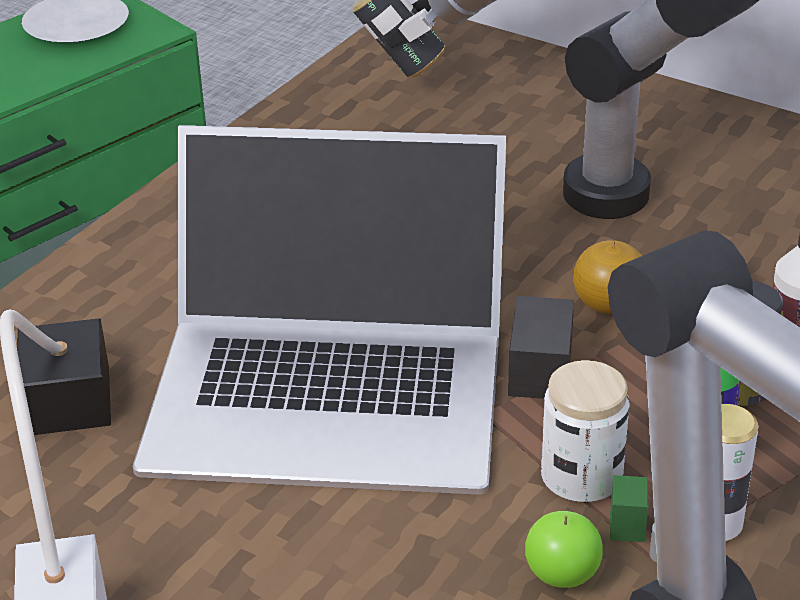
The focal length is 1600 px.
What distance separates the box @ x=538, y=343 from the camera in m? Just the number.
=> 1.66
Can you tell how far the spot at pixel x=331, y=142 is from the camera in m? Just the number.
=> 1.73
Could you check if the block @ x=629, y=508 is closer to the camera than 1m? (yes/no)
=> No
